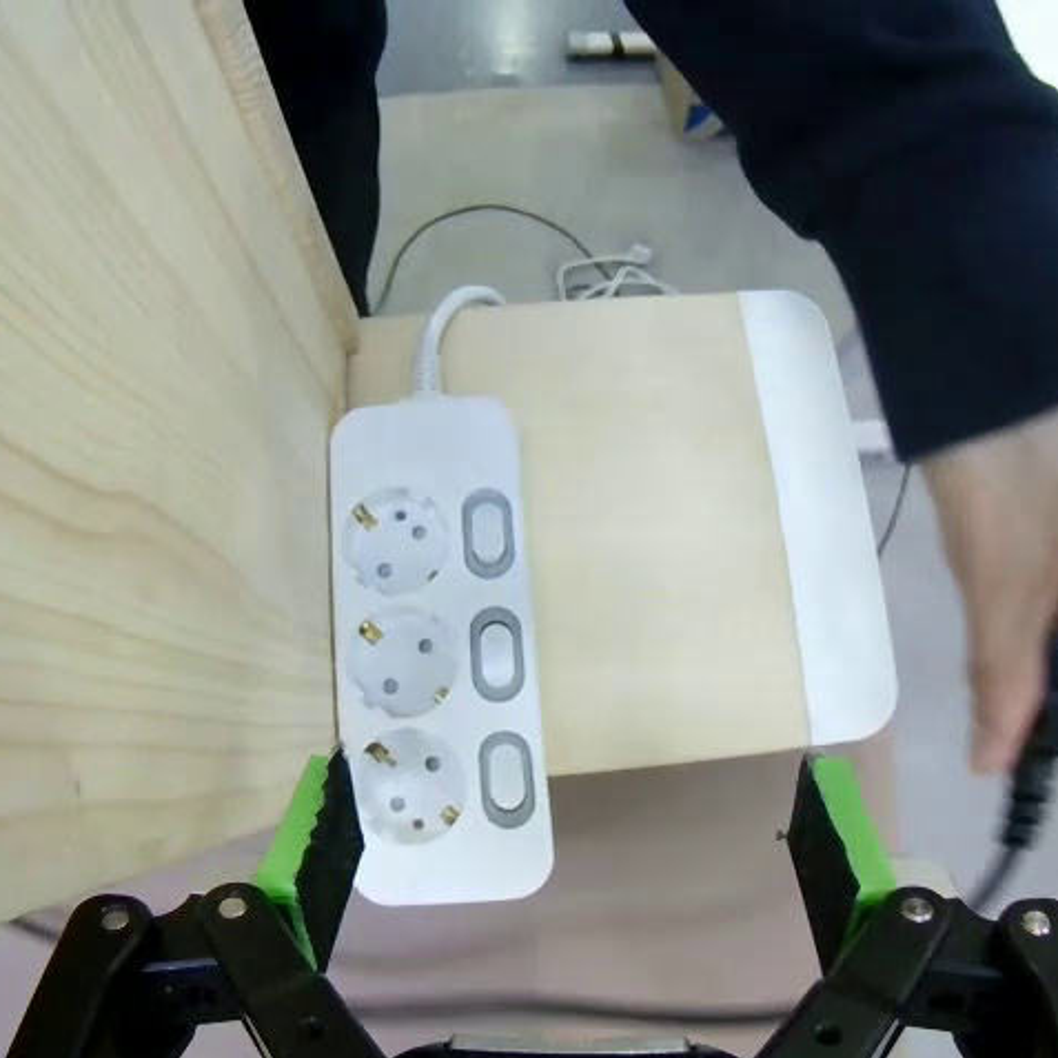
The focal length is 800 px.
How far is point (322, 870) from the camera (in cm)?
11.3
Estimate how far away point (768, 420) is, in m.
0.327
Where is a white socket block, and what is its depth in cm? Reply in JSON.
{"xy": [435, 631], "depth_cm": 27.1}
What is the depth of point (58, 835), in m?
0.090
